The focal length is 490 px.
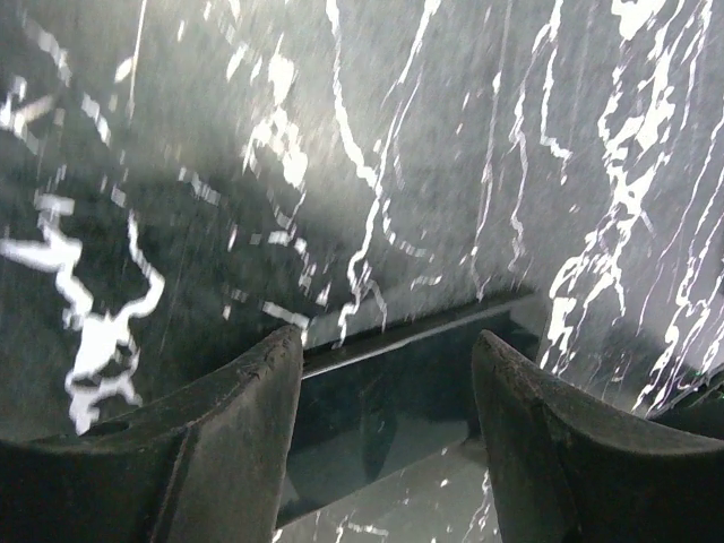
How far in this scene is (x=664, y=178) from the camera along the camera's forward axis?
0.743 ft

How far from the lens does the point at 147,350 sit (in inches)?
5.03

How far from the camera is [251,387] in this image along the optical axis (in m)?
0.100

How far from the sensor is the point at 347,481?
0.200 metres

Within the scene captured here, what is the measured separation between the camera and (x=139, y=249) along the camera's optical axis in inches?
4.52

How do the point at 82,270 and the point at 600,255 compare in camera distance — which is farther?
the point at 600,255

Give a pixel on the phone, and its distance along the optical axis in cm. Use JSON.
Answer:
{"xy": [385, 396], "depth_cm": 18.5}

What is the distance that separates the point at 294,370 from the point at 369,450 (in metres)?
0.074

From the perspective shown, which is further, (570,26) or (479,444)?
(479,444)

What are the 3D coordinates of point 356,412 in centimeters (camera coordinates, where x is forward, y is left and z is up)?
(18.0, 0.2, -5.2)

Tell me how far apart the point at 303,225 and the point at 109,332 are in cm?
5.4

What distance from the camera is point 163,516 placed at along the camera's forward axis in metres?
0.063

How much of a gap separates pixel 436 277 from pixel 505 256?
35mm

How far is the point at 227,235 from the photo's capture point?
0.125 metres

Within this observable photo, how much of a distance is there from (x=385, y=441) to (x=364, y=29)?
0.501 ft

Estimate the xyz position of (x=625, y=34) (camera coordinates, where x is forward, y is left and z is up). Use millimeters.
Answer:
(165, -92, 83)

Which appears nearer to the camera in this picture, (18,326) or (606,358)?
(18,326)

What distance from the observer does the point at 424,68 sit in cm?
13.1
